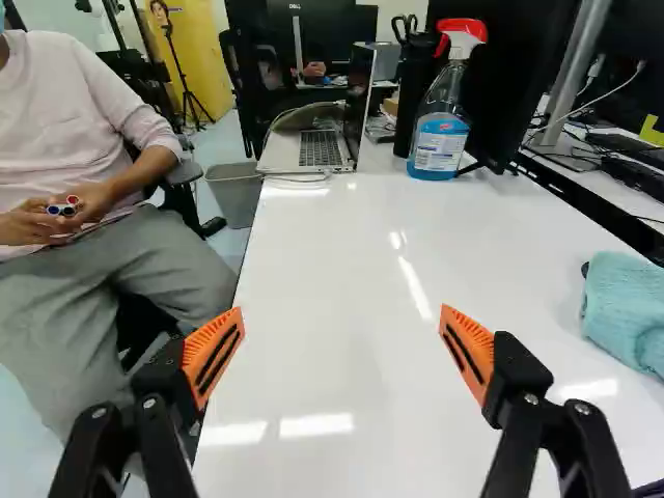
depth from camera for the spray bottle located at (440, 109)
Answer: 471 mm
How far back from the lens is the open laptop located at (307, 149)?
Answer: 640 mm
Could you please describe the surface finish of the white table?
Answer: The white table has a smooth, glossy surface with bright light reflections on it.
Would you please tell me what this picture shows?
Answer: Two orange-and-black gripper fingers reach over a shiny white table with a laptop, a spray bottle of blue liquid and a light blue cloth, while a person in grey trousers sits to the left holding some small objects.
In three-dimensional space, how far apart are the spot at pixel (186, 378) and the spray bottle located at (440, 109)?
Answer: 557 mm
